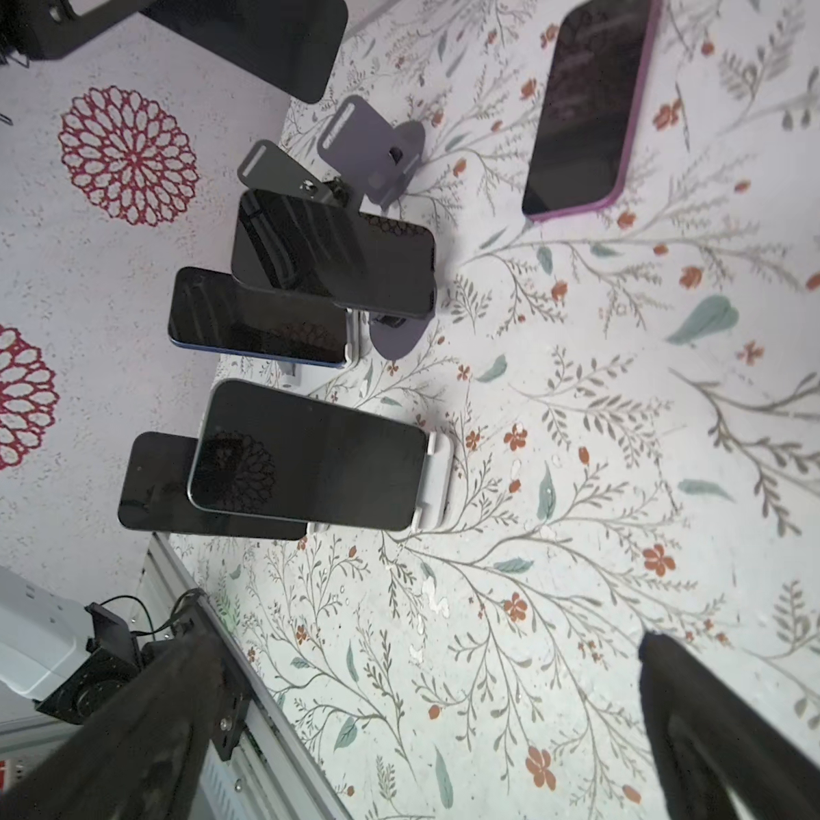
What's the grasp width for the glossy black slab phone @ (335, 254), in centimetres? My estimate is 7.1 centimetres.
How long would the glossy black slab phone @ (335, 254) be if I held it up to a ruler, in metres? Looks like 0.145 metres.
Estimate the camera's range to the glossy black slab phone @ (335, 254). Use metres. Somewhere near 0.341 metres.
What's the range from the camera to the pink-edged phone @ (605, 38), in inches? About 11.8 inches from the camera.
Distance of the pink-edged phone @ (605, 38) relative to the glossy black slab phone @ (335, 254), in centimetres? About 22.4 centimetres.
